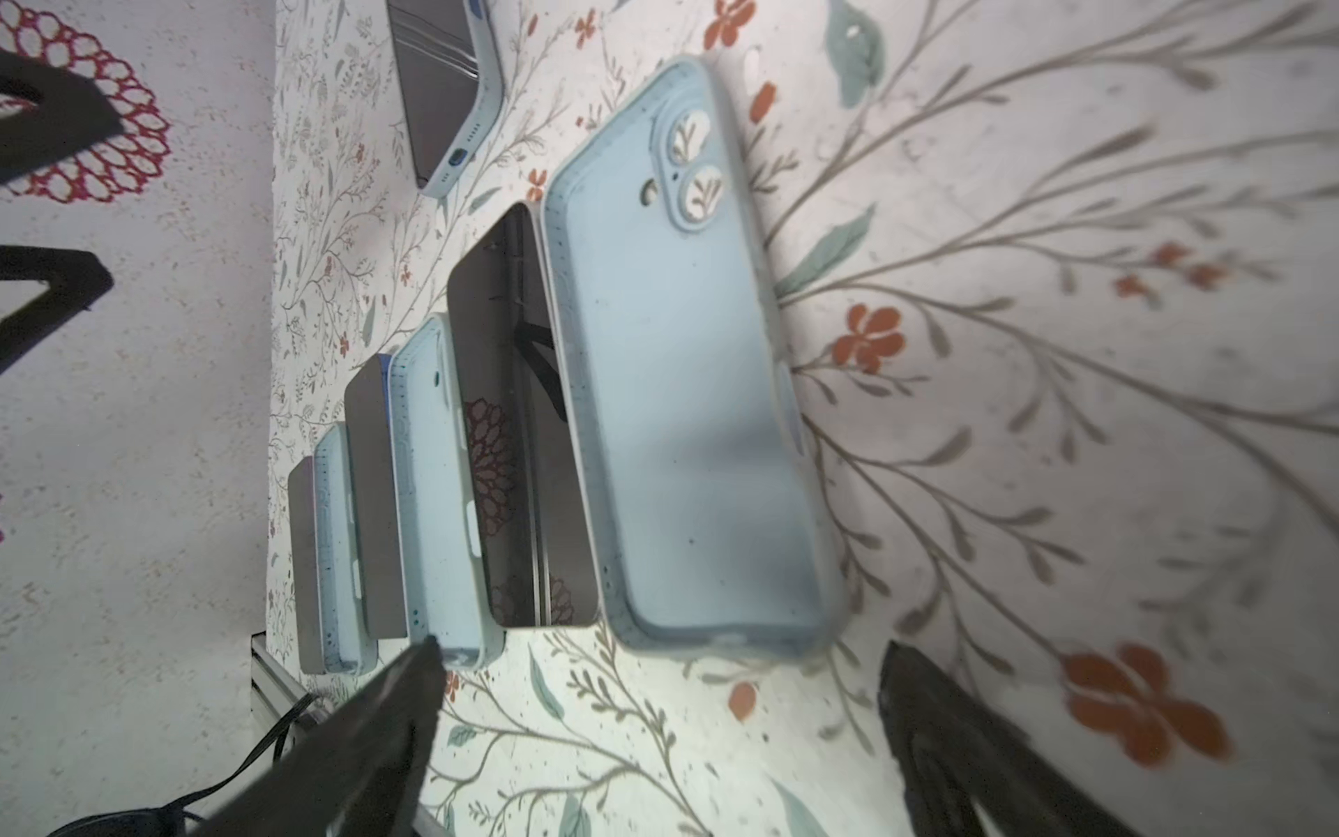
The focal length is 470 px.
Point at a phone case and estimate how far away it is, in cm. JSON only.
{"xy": [713, 542], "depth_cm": 12.8}
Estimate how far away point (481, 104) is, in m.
0.20
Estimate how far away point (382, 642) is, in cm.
27.4
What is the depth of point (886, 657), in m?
0.10
